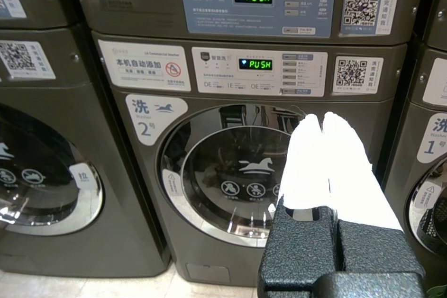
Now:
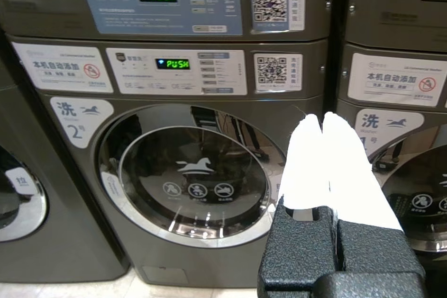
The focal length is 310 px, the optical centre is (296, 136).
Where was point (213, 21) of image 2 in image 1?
[303, 23]
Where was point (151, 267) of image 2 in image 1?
[196, 265]
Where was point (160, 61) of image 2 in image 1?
[243, 61]
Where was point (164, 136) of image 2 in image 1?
[232, 135]
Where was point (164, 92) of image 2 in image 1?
[242, 92]
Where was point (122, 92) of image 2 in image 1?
[200, 90]
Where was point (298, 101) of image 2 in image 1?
[371, 103]
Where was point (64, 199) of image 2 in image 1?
[118, 195]
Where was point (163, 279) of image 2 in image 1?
[204, 277]
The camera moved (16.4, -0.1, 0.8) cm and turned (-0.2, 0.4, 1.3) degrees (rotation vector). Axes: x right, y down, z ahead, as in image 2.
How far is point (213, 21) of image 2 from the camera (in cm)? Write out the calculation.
Same point in image 1: (303, 23)
Lens distortion: small
With the camera's turn undone = (303, 23) rotated by (0.2, -0.4, -1.3) degrees = (298, 22)
Shift in x = 298 - 213 = 85 px
Pixels from centre = 298 - 296 = 2 px
Depth = (focal length * move right - pixels from centre * move ahead) / shift = (310 * 16.4 - 2 * 0.8) / 85 = (5084 - 1.6) / 85 = 5082.4 / 85 = 59.8 cm
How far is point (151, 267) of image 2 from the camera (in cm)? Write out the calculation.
Same point in image 1: (196, 265)
Lens distortion: small
With the camera's turn undone = (196, 265) rotated by (0.2, -0.4, -1.3) degrees = (197, 266)
Shift in x = 197 - 151 = 46 px
Pixels from centre = 197 - 296 = -99 px
Depth = (focal length * move right - pixels from centre * move ahead) / shift = (310 * 16.4 - (-99) * 0.8) / 46 = (5084 - (-79.2)) / 46 = 5163.2 / 46 = 112.2 cm
